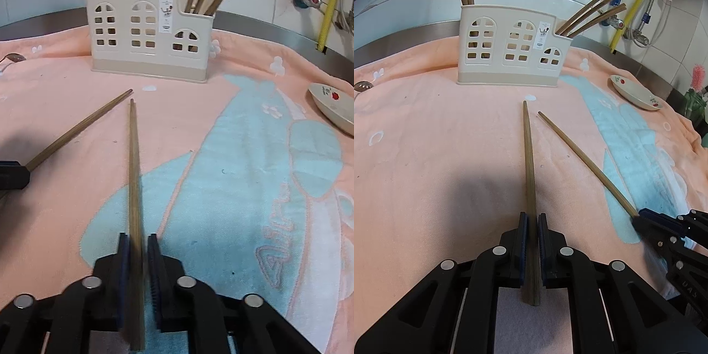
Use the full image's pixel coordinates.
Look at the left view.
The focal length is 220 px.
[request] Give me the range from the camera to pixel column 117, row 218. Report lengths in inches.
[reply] That's 5.4 inches.
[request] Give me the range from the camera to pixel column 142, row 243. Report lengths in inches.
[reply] That's 4.9 inches.
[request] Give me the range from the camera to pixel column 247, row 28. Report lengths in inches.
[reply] That's 14.1 inches.
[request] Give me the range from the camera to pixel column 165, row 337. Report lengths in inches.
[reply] That's 3.5 inches.
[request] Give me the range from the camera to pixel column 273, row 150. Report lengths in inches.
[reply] That's 8.2 inches.
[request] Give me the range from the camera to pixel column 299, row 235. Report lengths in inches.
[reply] That's 5.6 inches.
